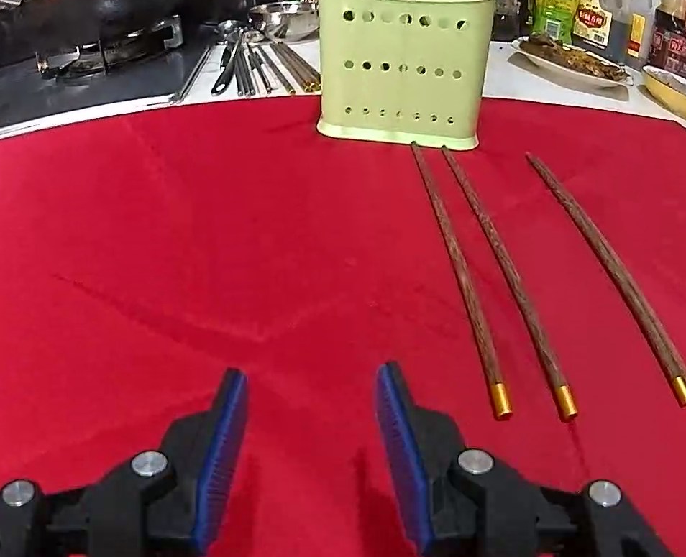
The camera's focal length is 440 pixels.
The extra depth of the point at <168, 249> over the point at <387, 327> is 3.7cm.
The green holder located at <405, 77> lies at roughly 32.5cm from the camera.
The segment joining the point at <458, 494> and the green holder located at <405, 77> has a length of 32.4cm.
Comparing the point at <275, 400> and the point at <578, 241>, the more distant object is the point at <578, 241>.
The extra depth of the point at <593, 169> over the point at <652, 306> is 12.2cm.
